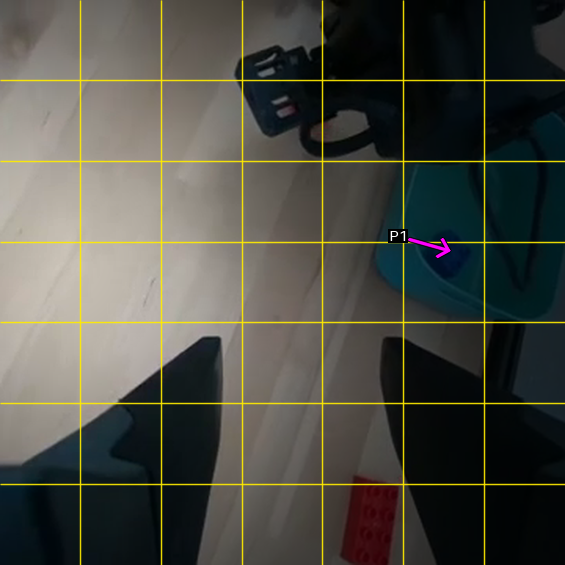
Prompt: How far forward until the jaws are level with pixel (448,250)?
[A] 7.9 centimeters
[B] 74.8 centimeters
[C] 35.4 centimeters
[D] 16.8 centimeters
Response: C

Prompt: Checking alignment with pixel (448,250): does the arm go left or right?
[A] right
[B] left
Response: A

